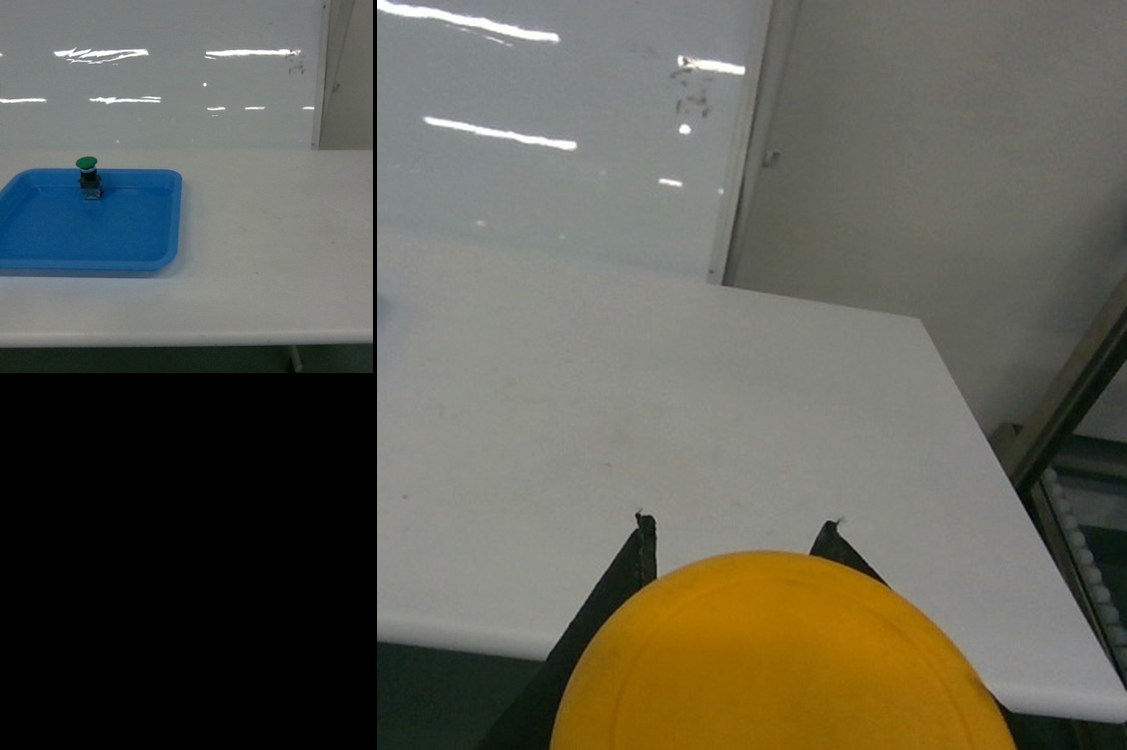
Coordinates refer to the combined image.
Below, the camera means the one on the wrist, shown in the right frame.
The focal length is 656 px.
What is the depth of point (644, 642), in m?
0.068
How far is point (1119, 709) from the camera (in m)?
0.424
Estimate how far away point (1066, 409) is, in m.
1.056
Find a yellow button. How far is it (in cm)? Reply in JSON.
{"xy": [782, 674], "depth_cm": 6.6}
